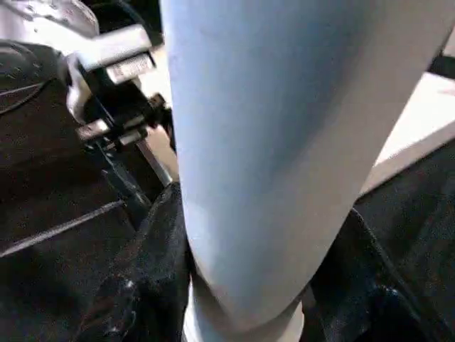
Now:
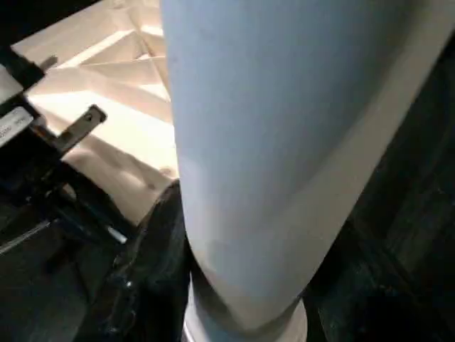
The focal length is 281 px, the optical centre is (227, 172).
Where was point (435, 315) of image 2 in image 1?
on the gripper
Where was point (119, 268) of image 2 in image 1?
on the gripper
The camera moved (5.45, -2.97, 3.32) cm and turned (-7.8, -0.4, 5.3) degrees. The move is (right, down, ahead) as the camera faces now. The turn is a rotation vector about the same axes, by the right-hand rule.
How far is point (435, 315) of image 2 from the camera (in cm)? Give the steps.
Same point in image 1: it moves with the camera, so can't triangulate
Depth by eye ≈ 5.6 cm
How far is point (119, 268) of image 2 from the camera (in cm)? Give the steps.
Same point in image 1: it moves with the camera, so can't triangulate
Depth by eye ≈ 6.3 cm
